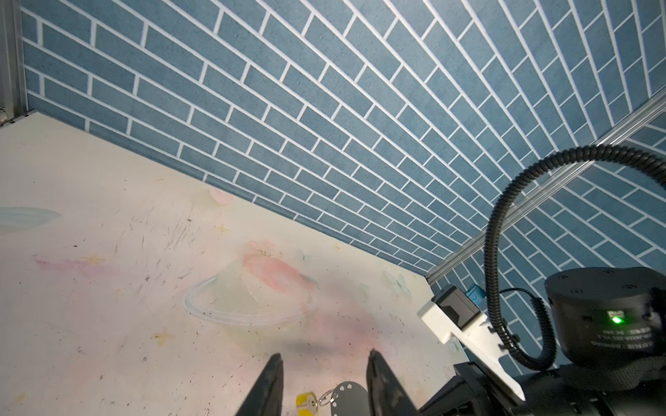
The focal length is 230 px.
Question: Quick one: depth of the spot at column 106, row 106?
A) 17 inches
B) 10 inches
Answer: A

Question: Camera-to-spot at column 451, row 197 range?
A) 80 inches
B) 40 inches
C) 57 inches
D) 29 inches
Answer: D

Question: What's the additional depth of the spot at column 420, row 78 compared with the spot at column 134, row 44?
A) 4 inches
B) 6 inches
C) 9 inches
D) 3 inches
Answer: A

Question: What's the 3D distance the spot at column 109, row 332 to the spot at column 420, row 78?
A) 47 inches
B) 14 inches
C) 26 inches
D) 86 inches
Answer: C

